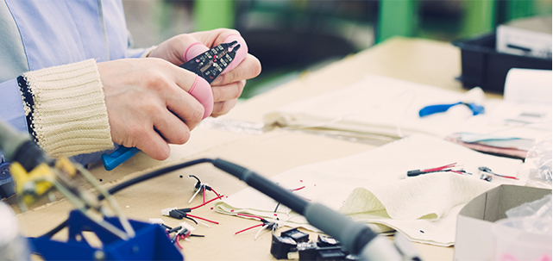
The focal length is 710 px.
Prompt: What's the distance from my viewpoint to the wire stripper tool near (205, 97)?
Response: About 0.784 m.

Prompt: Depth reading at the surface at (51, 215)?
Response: Depth: 0.707 m.

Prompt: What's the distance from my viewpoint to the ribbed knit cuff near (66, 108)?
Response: Close to 0.715 m.

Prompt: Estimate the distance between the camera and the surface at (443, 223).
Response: That's 0.691 m.

